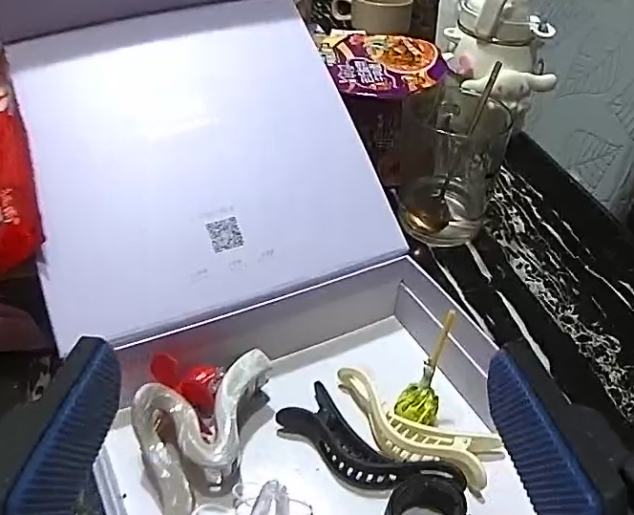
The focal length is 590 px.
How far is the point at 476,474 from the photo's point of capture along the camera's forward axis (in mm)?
299

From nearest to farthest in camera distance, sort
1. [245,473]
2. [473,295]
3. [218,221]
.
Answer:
[245,473] < [218,221] < [473,295]

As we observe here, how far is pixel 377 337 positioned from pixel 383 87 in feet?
0.67

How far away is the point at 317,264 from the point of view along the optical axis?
357mm

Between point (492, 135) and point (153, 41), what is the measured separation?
25.0cm

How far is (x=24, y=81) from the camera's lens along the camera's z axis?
0.34 metres

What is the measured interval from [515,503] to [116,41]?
1.274 feet

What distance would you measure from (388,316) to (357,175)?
0.331 feet

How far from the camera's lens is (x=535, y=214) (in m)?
0.51

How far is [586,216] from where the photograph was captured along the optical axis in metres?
0.51

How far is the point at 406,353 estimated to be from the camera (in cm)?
38.6

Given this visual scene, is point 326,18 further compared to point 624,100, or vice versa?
point 326,18

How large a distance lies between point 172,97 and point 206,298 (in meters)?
0.14

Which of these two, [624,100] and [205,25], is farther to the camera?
[624,100]

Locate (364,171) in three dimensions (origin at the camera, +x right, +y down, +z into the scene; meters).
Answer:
(0.031, -0.057, 0.385)

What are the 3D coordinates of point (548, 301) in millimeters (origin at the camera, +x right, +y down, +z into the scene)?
(178, 37, 428)

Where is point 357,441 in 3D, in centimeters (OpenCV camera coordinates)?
(2.3, 10.2, 31.4)

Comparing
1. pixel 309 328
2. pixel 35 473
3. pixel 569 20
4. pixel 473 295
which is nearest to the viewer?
pixel 35 473

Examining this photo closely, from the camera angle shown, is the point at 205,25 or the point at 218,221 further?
the point at 205,25

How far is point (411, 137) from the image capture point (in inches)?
16.75

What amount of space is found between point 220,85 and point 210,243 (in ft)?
0.37

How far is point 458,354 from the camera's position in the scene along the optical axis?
352 mm

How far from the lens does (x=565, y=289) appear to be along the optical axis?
0.44 m
